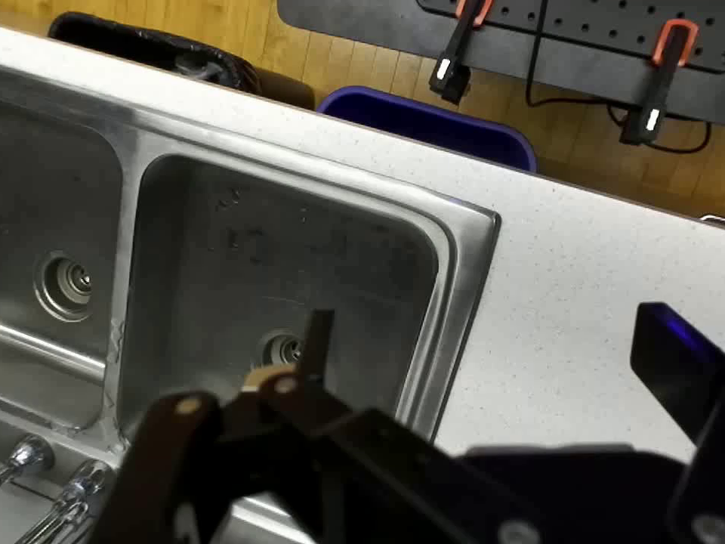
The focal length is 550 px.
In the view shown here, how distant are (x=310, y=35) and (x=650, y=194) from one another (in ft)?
3.08

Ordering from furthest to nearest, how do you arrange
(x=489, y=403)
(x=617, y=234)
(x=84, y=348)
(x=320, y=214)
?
(x=84, y=348) > (x=320, y=214) > (x=489, y=403) > (x=617, y=234)

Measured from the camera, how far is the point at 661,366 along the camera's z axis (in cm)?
14.3

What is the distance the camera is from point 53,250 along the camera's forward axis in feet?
2.86

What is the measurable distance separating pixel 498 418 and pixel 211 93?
46.7 cm

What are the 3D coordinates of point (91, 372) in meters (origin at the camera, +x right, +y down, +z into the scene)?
(-0.424, 0.158, 0.881)

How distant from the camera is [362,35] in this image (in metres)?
0.56

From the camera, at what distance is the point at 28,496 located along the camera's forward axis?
802 millimetres

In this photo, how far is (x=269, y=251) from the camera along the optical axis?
30.22 inches

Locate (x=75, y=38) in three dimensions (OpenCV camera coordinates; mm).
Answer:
(-540, -441, 1053)

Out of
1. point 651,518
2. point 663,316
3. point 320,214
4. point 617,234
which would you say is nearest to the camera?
point 651,518

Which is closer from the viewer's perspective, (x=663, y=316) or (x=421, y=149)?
(x=663, y=316)

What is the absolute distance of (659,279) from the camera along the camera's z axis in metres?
0.52

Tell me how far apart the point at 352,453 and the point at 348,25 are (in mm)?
556

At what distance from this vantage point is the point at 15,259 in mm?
894

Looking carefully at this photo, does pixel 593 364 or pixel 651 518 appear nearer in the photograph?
pixel 651 518

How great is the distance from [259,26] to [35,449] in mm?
1128

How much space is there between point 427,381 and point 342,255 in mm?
216

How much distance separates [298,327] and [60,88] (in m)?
0.41

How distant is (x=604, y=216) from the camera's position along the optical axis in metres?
0.52

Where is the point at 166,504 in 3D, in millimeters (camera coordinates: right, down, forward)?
(-29, 34, 83)

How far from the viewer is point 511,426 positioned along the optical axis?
601 mm

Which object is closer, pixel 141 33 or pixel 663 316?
pixel 663 316
